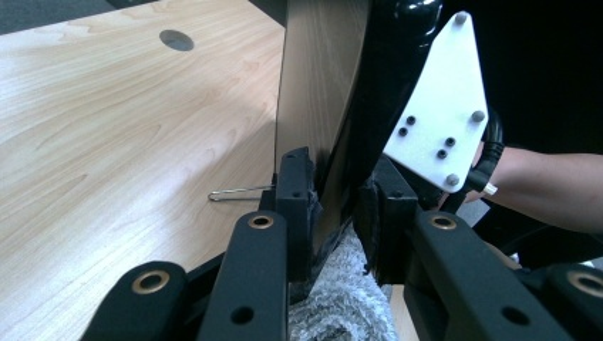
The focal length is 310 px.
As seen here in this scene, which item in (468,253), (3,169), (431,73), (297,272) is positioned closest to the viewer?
(468,253)

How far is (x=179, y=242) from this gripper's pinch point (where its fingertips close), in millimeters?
226

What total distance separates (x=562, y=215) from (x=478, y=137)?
0.269 meters

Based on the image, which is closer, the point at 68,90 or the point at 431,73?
the point at 431,73

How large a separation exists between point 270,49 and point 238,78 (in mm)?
128

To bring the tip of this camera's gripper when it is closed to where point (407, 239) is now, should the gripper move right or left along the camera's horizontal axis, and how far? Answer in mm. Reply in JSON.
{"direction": "right", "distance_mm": 17}

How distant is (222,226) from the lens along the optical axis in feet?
1.044

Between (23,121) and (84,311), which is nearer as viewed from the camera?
(84,311)

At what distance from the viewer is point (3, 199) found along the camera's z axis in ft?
0.808

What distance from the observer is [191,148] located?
357mm

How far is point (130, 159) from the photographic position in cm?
31.5

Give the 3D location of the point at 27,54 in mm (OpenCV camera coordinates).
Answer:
(-297, -126, 333)

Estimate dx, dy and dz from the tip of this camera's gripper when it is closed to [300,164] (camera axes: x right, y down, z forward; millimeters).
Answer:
(-10, -4, -12)

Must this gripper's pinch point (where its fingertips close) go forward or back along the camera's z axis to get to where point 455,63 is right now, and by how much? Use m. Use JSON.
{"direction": "forward", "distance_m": 0.034}

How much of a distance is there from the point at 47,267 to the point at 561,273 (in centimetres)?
30.4

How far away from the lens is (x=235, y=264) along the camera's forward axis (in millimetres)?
60

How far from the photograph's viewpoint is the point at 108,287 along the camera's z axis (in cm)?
24.3

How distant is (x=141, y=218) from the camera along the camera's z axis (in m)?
0.286

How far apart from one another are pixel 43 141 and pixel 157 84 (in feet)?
0.478

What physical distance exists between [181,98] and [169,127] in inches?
2.08

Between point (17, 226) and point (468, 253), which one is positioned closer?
point (468, 253)

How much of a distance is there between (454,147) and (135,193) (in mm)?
280

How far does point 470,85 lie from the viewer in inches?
5.58

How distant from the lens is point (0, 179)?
0.253 metres

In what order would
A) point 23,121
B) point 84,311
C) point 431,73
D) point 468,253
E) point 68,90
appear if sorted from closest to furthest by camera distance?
1. point 468,253
2. point 431,73
3. point 84,311
4. point 23,121
5. point 68,90

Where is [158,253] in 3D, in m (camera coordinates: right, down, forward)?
(-0.128, 0.074, 0.275)

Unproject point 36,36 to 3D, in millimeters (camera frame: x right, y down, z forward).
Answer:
(-304, -154, 352)
